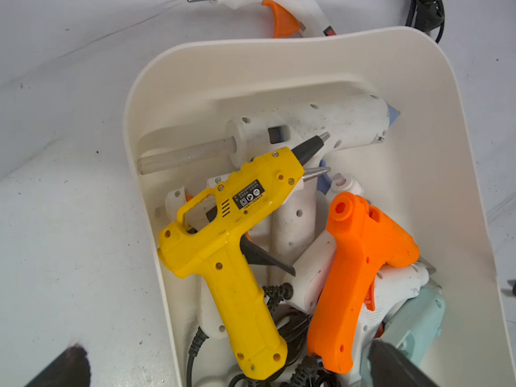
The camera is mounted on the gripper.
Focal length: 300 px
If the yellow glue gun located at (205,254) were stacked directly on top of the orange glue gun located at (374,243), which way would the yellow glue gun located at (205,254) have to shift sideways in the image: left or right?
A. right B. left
A
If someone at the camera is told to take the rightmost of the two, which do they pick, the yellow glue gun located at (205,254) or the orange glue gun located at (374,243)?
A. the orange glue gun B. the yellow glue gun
A
